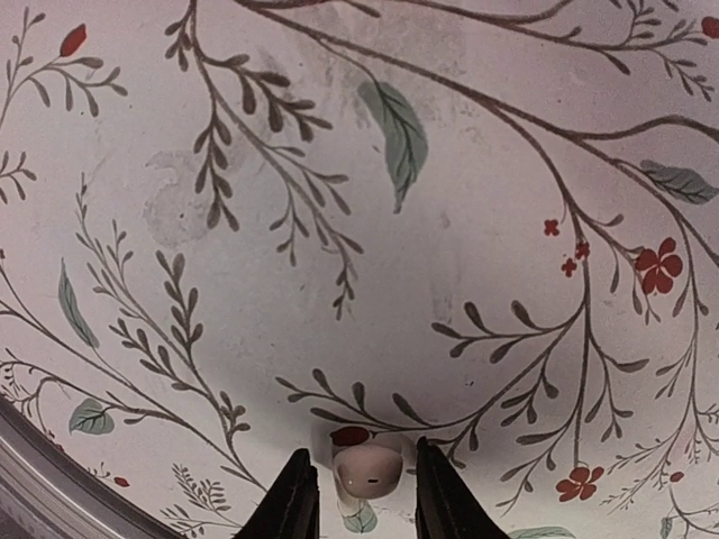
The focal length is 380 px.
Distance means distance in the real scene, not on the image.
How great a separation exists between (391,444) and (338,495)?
0.093 feet

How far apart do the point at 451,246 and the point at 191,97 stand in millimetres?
66

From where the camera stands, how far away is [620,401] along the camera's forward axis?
0.09 meters

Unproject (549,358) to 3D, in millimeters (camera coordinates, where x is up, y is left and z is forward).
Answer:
(-22, -46, 84)

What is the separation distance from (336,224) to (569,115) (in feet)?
0.18

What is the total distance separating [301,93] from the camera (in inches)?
2.85

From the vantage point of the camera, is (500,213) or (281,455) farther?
(281,455)

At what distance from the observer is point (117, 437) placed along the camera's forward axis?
0.354 ft

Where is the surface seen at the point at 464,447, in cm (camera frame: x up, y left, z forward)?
(-4.9, -2.8, 9.4)

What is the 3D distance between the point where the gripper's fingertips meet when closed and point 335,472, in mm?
10

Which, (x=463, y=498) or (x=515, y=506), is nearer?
(x=463, y=498)

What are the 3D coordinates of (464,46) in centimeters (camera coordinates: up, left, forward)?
(4.4, -2.1, 6.7)

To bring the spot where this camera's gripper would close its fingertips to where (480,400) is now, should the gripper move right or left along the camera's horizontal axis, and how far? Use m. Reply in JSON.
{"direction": "right", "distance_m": 0.029}

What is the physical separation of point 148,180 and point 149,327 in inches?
1.55

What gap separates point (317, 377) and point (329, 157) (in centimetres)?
5.2

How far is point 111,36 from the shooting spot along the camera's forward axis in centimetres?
7.0

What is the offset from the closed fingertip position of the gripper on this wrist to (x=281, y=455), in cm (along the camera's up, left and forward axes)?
(-0.2, 2.4, 0.7)

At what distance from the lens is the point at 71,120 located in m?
0.08

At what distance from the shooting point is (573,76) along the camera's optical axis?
66 mm

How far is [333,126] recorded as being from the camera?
74 mm

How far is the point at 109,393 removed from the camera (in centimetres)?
10.2

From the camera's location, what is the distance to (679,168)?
0.222 ft

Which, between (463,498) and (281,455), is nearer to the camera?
(463,498)

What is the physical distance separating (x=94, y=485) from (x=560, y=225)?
0.21 meters

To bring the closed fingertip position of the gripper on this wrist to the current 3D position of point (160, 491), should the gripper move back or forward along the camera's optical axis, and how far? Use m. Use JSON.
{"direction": "forward", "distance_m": 0.021}
